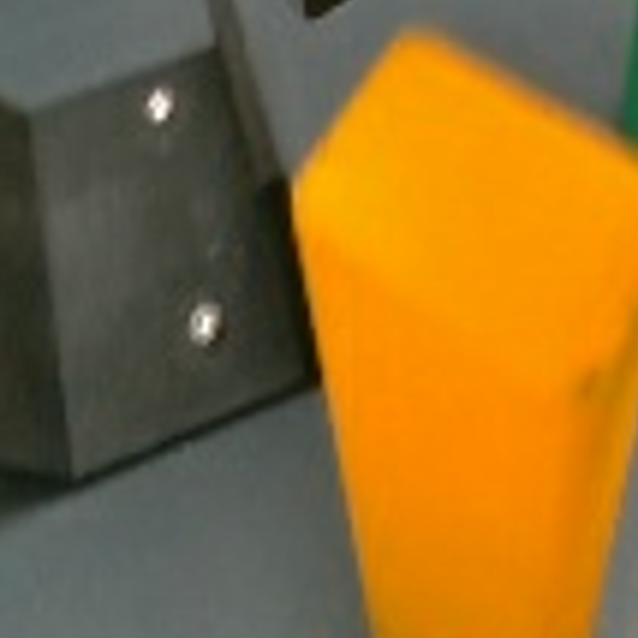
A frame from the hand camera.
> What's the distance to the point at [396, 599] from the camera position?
0.208 meters
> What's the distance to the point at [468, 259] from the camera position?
0.125 meters
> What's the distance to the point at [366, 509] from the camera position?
0.188 meters
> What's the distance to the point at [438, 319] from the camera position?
0.126 meters
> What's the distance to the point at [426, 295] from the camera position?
0.125 meters
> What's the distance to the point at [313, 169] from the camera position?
0.137 meters
